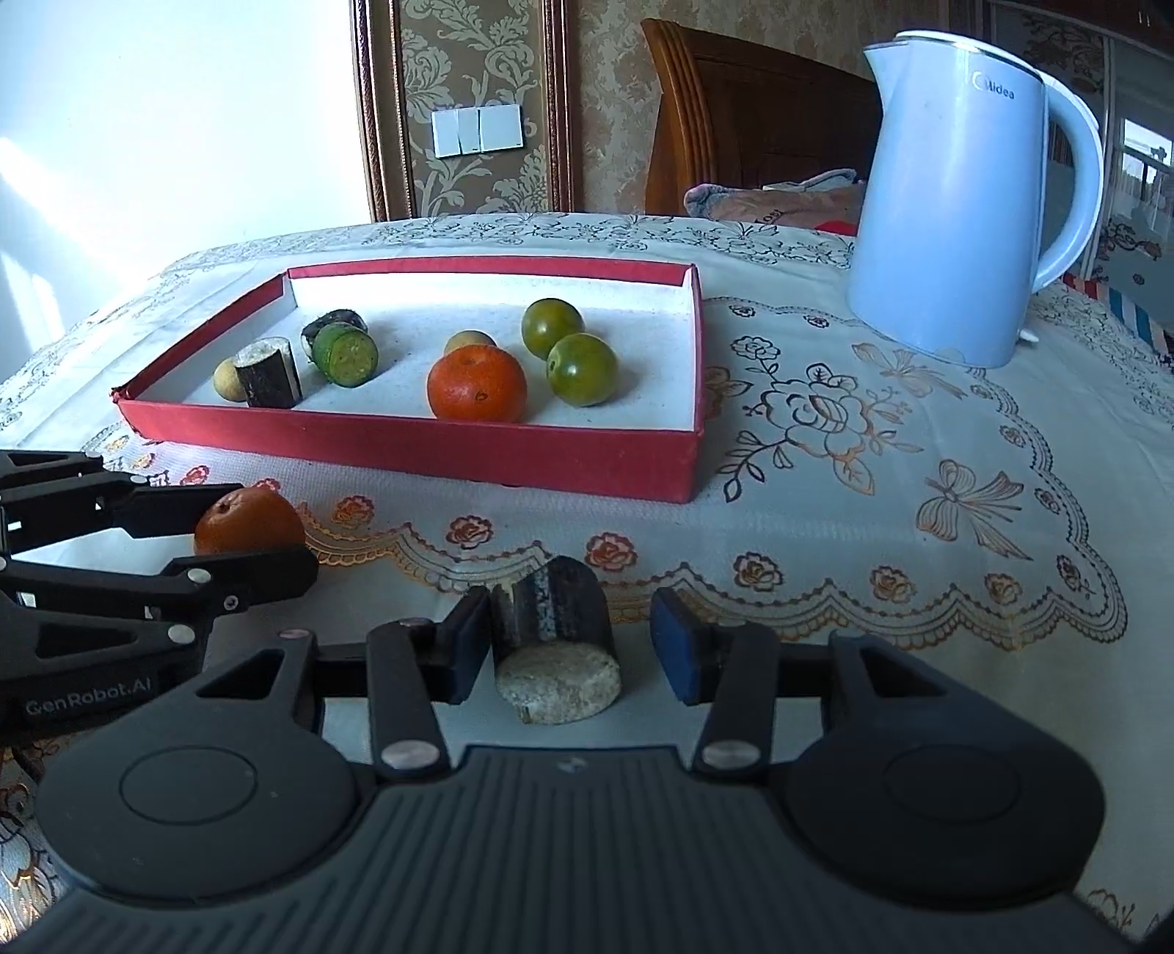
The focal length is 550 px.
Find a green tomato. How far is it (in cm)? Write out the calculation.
Position in the image: (580, 365)
Opposite edges: (582, 333), (582, 406)
Apparent size = 406 - 333 = 73 px
True size ≈ 3.4 cm
Depth = focal length * true size / apparent size = 550 * 3.4 / 73 = 25.6 cm
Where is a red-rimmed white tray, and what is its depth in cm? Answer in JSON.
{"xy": [633, 445], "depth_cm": 19.3}
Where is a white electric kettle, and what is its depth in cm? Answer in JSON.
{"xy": [947, 263], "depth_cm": 28.6}
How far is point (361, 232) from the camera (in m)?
0.597
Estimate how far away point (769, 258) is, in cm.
46.6
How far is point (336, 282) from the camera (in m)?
0.378
